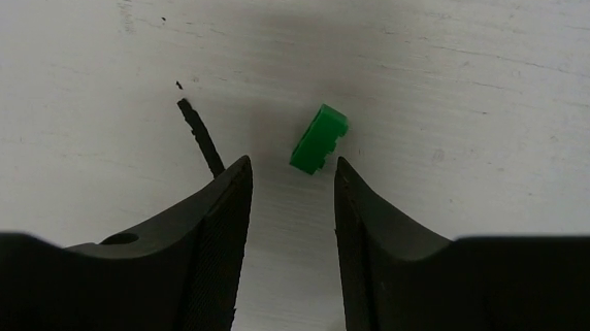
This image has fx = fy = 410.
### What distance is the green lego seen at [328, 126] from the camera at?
I'd say 139 mm.

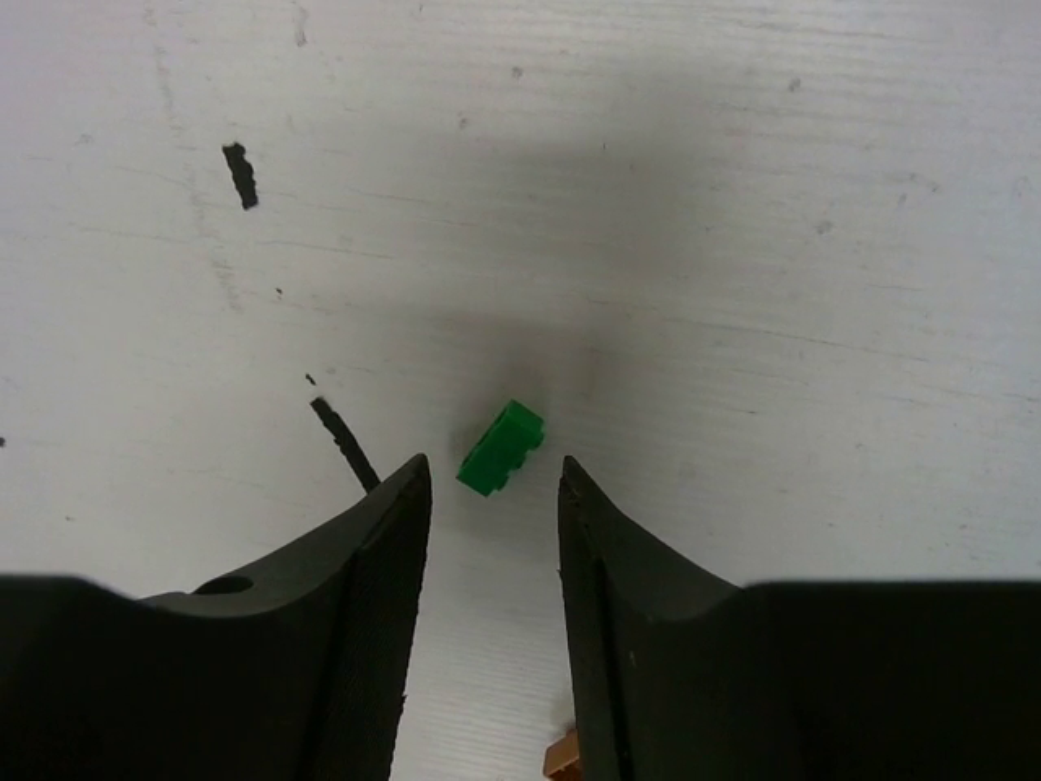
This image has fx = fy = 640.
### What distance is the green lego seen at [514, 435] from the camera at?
I'd say 152 mm.

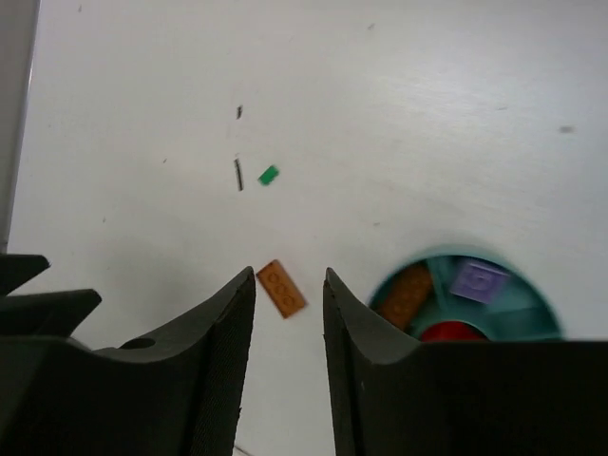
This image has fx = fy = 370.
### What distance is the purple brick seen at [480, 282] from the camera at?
I'd say 296 mm.

